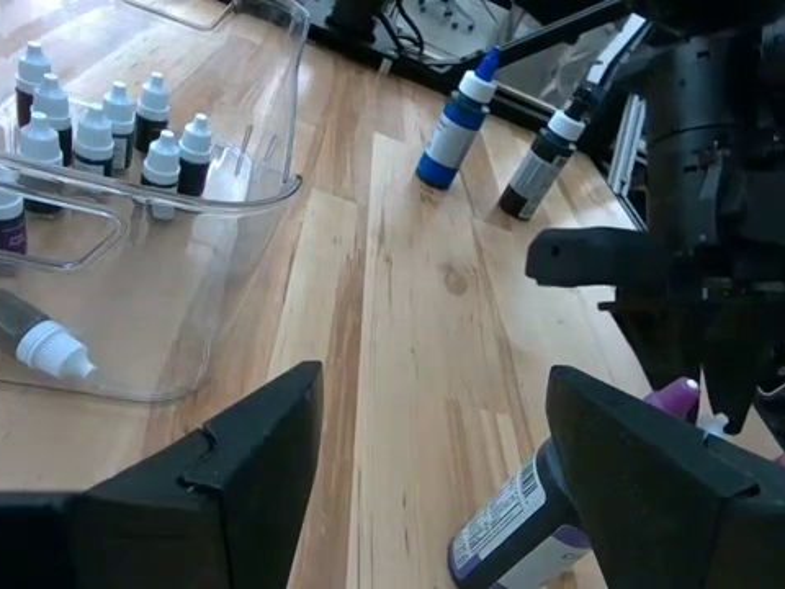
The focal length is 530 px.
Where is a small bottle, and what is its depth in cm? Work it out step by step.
Location: (4, 319)
Edge pixels: (18, 359), (45, 314)
Size in pixels = √((45 - 18)² + (359 - 314)²) = 52 px
Real size ≈ 1.9 cm
Distance = focal length · real size / size in pixels = 530 · 1.9 / 52 = 19.4 cm
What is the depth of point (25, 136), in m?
0.234
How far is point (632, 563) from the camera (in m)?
0.076
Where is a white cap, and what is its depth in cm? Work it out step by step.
Location: (51, 350)
Edge pixels: (25, 335), (93, 369)
Size in pixels = √((93 - 25)² + (369 - 335)²) = 76 px
Real size ≈ 2.6 cm
Distance = focal length · real size / size in pixels = 530 · 2.6 / 76 = 18.1 cm
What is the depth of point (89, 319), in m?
0.229
